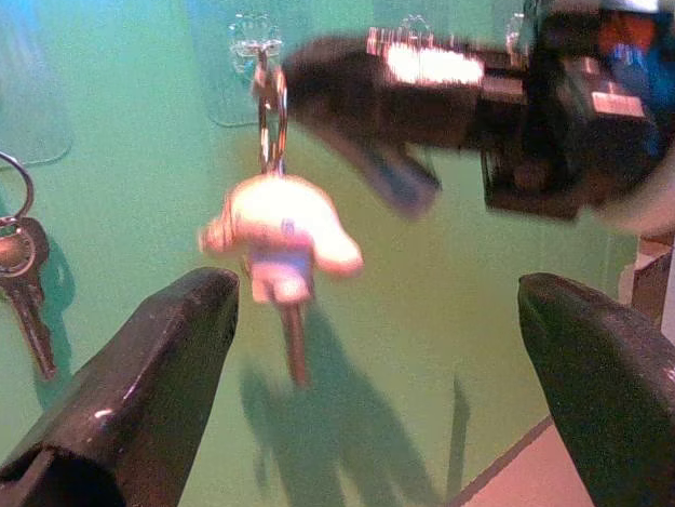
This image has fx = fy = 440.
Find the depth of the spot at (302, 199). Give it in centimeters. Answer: 12.8cm
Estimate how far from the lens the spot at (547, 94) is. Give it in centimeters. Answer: 11.0cm
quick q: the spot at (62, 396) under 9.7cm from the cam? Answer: yes
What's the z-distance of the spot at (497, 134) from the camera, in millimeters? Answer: 118mm
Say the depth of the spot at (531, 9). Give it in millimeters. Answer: 117mm
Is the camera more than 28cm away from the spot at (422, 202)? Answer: no
